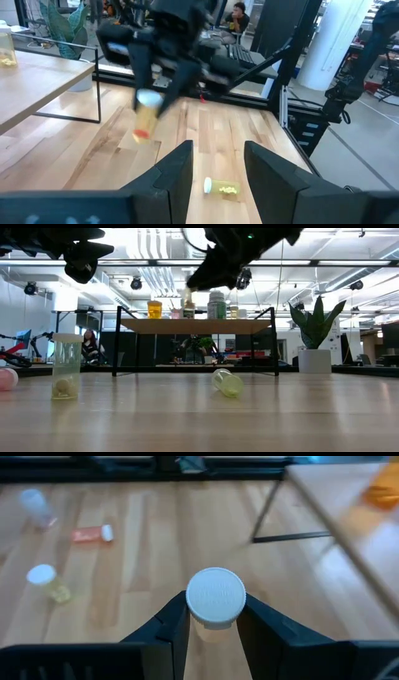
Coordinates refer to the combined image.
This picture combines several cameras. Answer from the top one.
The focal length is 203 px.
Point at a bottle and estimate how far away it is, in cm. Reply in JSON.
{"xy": [145, 117], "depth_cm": 23.1}
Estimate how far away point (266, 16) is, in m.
3.513
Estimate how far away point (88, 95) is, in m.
0.580
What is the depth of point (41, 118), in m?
0.454
